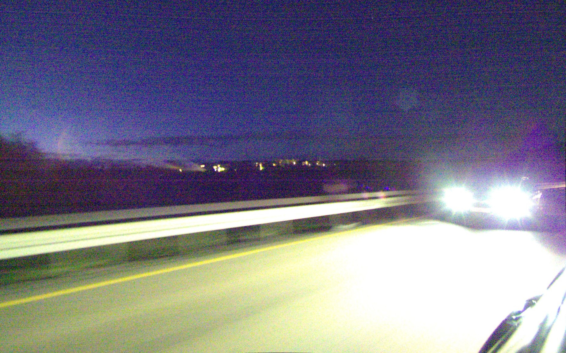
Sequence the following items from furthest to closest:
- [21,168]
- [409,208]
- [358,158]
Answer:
[358,158]
[409,208]
[21,168]

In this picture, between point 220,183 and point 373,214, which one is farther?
point 220,183

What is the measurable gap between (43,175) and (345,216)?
11.0 meters

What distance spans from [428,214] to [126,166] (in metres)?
61.1

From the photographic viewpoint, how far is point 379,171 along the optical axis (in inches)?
1707

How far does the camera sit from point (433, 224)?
8807 mm

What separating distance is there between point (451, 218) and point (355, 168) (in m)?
40.0

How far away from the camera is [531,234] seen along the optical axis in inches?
284

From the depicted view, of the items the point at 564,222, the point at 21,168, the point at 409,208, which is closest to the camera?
the point at 564,222

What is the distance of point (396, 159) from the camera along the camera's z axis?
44.3 m

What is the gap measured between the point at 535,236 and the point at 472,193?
103 inches

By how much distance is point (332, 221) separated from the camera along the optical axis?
10102mm

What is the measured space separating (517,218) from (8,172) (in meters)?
16.4

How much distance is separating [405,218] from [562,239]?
12.7ft

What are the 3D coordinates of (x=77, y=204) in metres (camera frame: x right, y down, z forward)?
(-6.91, 1.02, 9.99)

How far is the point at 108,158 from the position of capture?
34628 mm

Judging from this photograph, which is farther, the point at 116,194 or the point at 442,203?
the point at 442,203

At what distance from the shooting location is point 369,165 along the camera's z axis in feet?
157

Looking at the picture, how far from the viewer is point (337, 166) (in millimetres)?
45057

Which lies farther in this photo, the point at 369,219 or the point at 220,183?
the point at 220,183

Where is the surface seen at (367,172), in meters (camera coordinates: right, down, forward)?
(13.39, -0.13, 44.20)

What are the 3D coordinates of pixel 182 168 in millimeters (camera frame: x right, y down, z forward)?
(-24489, -1068, 74013)

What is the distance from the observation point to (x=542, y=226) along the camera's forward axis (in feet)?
27.3
